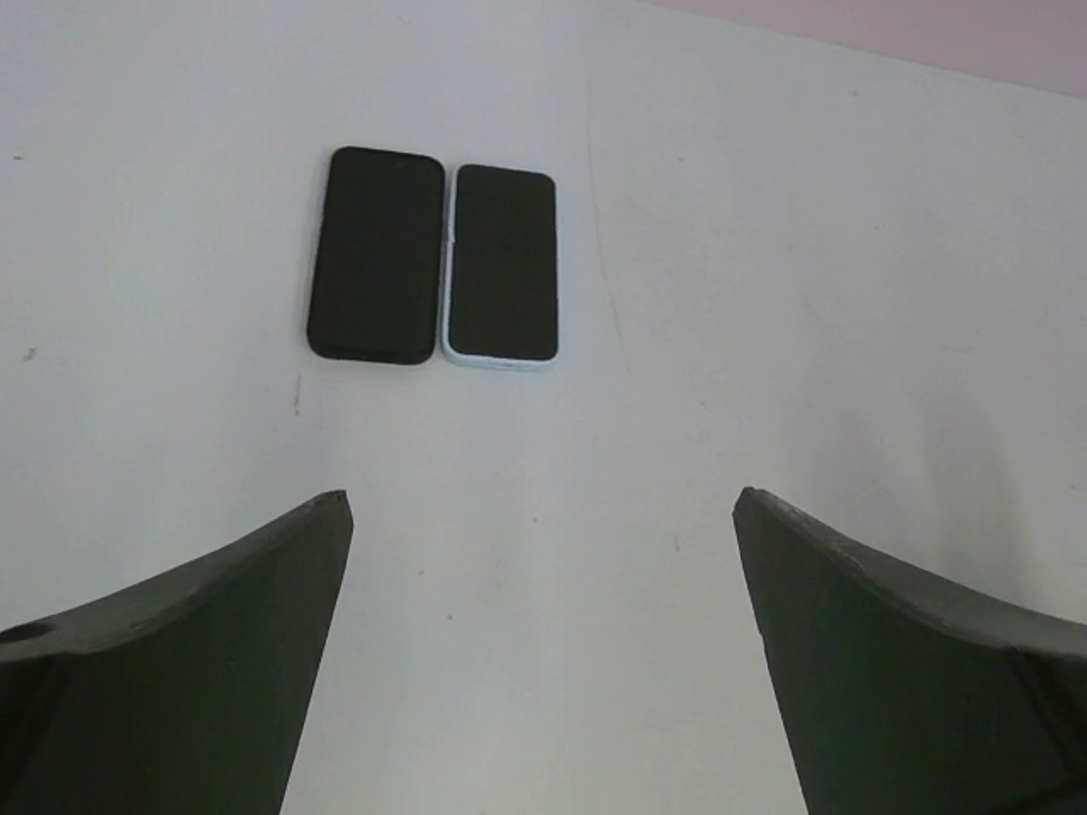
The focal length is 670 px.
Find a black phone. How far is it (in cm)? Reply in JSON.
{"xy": [379, 245], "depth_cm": 41.7}
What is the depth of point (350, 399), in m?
0.388
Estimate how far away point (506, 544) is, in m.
0.380
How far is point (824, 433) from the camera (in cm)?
45.9
